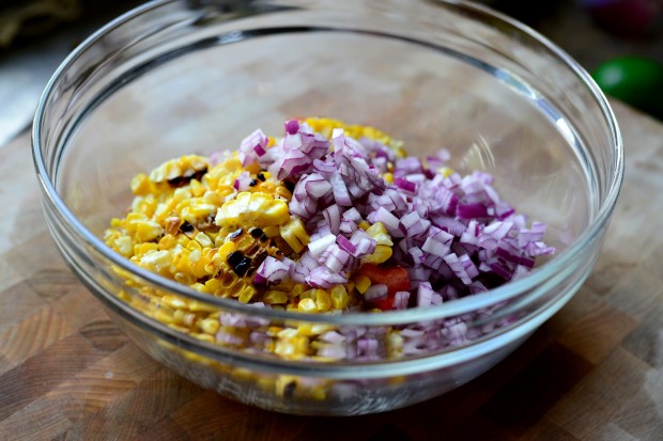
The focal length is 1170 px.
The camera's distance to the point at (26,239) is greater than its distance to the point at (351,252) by 81mm.
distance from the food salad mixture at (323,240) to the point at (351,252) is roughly 12mm
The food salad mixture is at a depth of 443mm.
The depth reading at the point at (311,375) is 411mm.
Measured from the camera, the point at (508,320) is 419mm away.
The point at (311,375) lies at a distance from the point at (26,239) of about 174mm.
